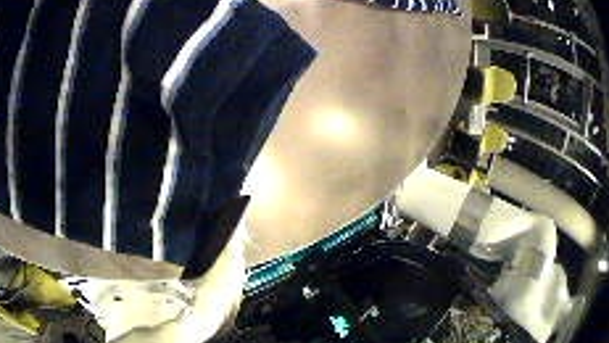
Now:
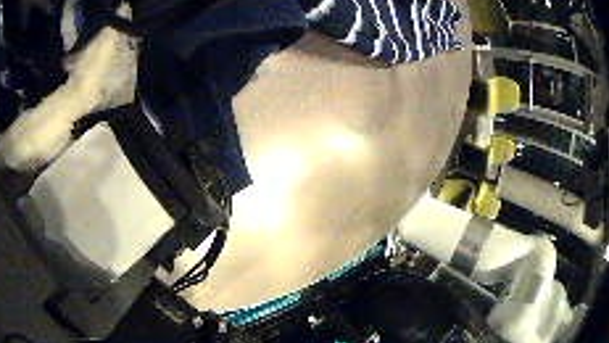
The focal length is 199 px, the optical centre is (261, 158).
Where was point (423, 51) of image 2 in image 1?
[425, 4]
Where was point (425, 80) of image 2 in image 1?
[426, 37]
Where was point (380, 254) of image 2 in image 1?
[375, 226]
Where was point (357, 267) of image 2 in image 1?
[352, 237]
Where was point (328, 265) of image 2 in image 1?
[326, 223]
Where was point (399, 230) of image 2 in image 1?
[395, 199]
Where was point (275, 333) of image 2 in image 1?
[268, 306]
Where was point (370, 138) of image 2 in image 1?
[371, 83]
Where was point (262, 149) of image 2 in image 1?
hidden
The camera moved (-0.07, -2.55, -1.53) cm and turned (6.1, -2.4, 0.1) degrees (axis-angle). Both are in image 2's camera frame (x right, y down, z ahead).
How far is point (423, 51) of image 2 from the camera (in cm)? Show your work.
Match in image 1: (425, 4)
Lens distortion: too large to triangulate
Estimated depth ≈ 14.1 cm
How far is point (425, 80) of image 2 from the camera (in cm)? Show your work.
Match in image 1: (426, 37)
Lens distortion: too large to triangulate
Estimated depth ≈ 16.5 cm
